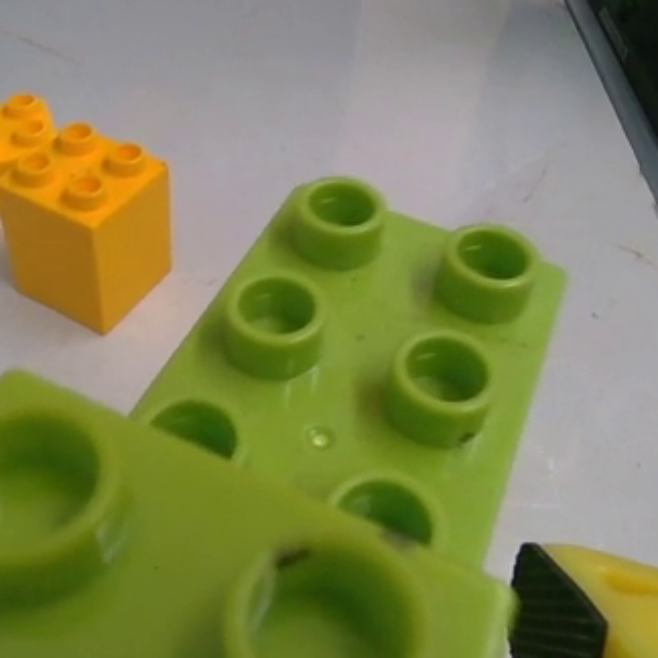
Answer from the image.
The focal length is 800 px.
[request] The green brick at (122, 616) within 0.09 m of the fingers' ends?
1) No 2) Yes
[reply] 2)
